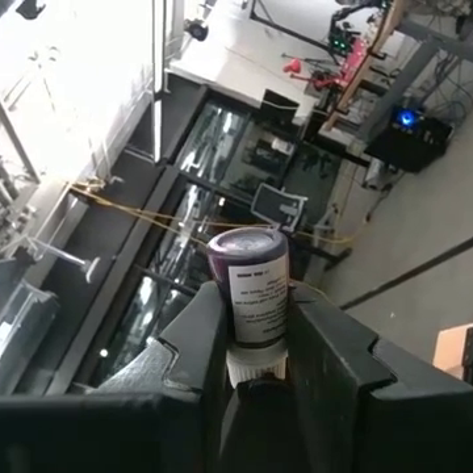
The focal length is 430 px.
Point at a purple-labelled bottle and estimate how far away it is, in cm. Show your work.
Location: (248, 250)
Opposite edges: (248, 227), (248, 347)
Size in pixels = 347 - 227 = 120 px
Real size ~ 2.7 cm
Depth = focal length * real size / size in pixels = 430 * 2.7 / 120 = 9.7 cm
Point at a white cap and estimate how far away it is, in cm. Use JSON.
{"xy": [252, 361], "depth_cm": 9.9}
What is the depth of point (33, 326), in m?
3.660
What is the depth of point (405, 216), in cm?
350.9
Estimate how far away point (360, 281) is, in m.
3.901
